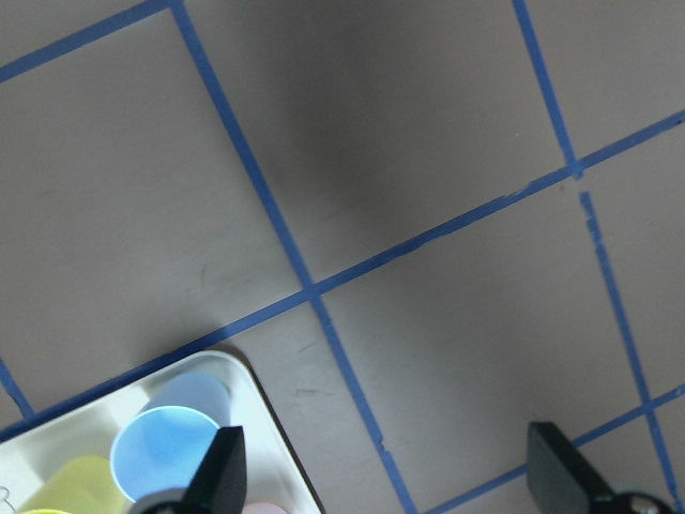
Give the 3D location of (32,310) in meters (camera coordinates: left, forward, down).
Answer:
(0.239, 0.379, 0.039)

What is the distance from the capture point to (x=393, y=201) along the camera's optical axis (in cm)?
40.0

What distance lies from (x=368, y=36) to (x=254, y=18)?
85mm

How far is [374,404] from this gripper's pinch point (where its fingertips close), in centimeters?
27.8

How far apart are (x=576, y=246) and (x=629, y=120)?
0.371 ft

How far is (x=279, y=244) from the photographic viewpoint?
394 millimetres

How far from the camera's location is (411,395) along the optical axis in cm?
43.2

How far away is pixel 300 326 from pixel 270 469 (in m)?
0.128

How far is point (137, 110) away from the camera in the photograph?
36.3cm

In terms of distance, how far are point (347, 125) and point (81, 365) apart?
28.1 cm

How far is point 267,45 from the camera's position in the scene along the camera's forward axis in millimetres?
367

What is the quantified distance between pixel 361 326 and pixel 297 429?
0.106m

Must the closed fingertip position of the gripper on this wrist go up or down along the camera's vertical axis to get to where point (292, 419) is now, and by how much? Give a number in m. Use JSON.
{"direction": "down", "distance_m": 0.079}

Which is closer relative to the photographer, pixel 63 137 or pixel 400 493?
pixel 63 137

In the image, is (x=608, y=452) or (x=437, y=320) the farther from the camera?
(x=608, y=452)

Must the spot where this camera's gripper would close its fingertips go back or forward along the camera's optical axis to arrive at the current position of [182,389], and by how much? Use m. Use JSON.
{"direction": "forward", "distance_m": 0.202}

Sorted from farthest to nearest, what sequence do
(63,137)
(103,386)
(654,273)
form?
(654,273)
(103,386)
(63,137)

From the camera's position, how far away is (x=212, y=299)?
1.297 feet

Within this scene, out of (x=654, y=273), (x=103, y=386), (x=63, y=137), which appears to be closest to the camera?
(x=63, y=137)

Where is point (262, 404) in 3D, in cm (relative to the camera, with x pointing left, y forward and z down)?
(6.7, 40.4, 11.8)

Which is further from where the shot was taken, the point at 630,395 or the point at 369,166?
the point at 630,395

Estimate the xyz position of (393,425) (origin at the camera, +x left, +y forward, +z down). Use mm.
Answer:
(-42, 435, 146)

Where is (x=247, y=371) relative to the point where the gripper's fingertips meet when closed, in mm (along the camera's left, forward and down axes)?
(90, 234, 31)

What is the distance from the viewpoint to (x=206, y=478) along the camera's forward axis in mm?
118

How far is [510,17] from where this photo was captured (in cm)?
38.6

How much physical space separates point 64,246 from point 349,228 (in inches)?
8.53

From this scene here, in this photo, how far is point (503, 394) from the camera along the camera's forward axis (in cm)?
44.3
